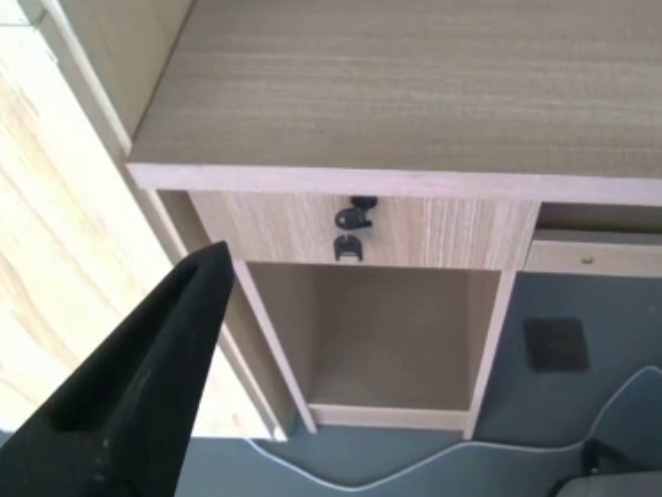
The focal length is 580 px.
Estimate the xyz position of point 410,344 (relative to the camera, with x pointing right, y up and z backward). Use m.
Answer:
(0.134, -0.165, -0.984)

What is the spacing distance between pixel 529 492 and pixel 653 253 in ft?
1.933

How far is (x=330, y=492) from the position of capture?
96.9 cm

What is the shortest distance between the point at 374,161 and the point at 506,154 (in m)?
0.098

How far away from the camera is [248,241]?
543mm

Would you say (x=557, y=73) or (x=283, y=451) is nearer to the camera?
(x=557, y=73)

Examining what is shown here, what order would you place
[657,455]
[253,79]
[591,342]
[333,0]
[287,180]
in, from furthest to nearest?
1. [591,342]
2. [657,455]
3. [333,0]
4. [253,79]
5. [287,180]

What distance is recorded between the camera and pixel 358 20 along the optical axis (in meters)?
0.543

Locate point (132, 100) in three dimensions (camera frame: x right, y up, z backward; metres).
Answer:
(-0.148, 0.110, -0.472)

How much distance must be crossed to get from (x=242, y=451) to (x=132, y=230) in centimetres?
61.8

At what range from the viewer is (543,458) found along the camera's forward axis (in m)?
0.955

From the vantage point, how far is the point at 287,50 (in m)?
0.523

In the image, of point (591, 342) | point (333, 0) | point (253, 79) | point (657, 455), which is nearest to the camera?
point (253, 79)

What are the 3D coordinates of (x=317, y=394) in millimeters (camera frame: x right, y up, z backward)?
(-21, -237, -947)

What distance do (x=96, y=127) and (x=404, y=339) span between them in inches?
26.26

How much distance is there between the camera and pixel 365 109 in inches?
18.56

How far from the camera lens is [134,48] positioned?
477 millimetres

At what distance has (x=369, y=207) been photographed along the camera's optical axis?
47.0 cm

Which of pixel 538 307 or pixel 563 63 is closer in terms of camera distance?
pixel 563 63

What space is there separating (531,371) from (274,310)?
22.28 inches

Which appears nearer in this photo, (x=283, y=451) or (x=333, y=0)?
(x=333, y=0)

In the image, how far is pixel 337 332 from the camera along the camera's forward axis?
3.315 feet

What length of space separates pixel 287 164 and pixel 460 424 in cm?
68.4
